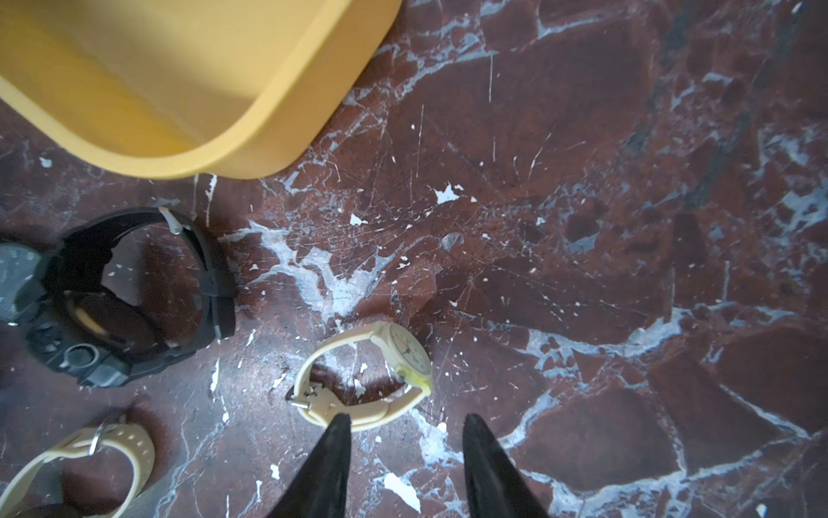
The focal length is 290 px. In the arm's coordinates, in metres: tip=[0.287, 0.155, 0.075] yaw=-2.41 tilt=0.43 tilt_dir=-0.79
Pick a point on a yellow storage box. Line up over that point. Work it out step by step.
Yellow storage box: pixel (170, 89)
Going straight down, the gripper lands at: (408, 380)
Offset right in the image ≈ -0.125 m
Offset up in the image ≈ 0.131 m
Image right, in the arm's axes = (cos(yaw), sin(yaw)) = (cos(-2.41), sin(-2.41)) = (-0.744, -0.668)
Image up, in the arm's axes = (-sin(yaw), cos(yaw)) = (0.668, -0.744)
Move = offset right × image right + offset up × image up = -0.125 × (-0.744, -0.668) + 0.131 × (0.668, -0.744) = (0.181, -0.014) m
Target = tip + move = (0.287, 0.155) + (0.181, -0.014) = (0.468, 0.141) m
Distance to move = √(0.181² + (-0.014)²) = 0.182 m
Lined up to begin with (within 0.02 m)? 0.182 ≥ 0.02, so no
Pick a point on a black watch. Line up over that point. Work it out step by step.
Black watch: pixel (84, 331)
Going straight down, the gripper lands at: (408, 380)
Offset right in the image ≈ -0.133 m
Offset up in the image ≈ 0.021 m
Image right, in the arm's axes = (cos(yaw), sin(yaw)) = (cos(-2.41), sin(-2.41)) = (-0.744, -0.668)
Image up, in the arm's axes = (-sin(yaw), cos(yaw)) = (0.668, -0.744)
Move = offset right × image right + offset up × image up = -0.133 × (-0.744, -0.668) + 0.021 × (0.668, -0.744) = (0.113, 0.073) m
Target = tip + move = (0.287, 0.155) + (0.113, 0.073) = (0.400, 0.228) m
Distance to move = √(0.113² + 0.073²) = 0.135 m
Lined up to begin with (within 0.02 m)? 0.135 ≥ 0.02, so no
